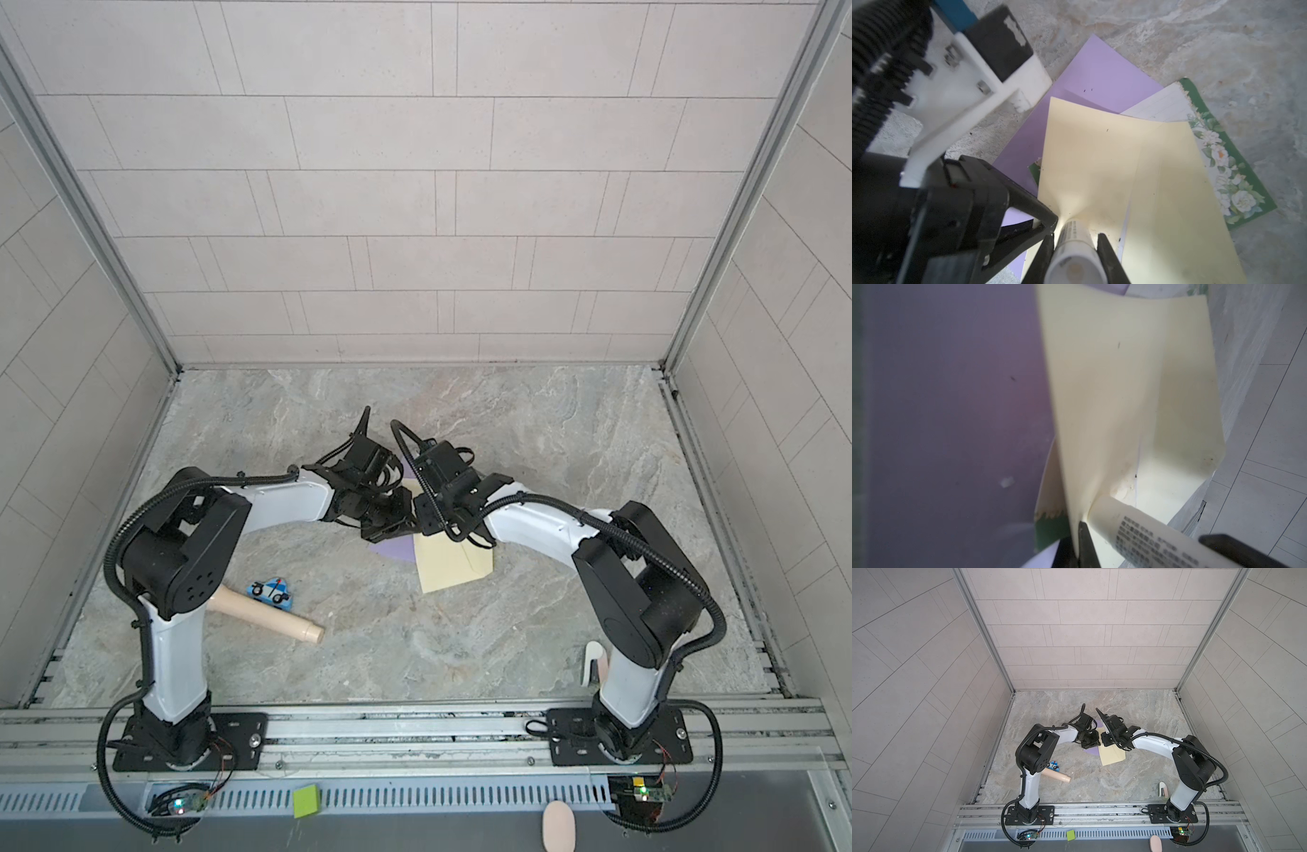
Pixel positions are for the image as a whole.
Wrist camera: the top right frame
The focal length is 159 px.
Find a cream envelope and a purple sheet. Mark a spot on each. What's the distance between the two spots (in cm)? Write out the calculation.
Cream envelope: pixel (1122, 172), depth ≈ 14.7 cm
Purple sheet: pixel (1098, 71), depth ≈ 16.3 cm
Offset in the image plane ≈ 9.7 cm
Depth offset = 16.3 - 14.7 = 1.6 cm
Distance = √(offset in the image plane² + depth offset²) = √(9.7² + 1.6²) = 9.8 cm
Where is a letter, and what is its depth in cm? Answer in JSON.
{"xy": [1162, 105], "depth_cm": 15.2}
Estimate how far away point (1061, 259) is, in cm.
6.7
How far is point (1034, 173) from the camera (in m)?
0.158
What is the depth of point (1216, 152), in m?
0.142
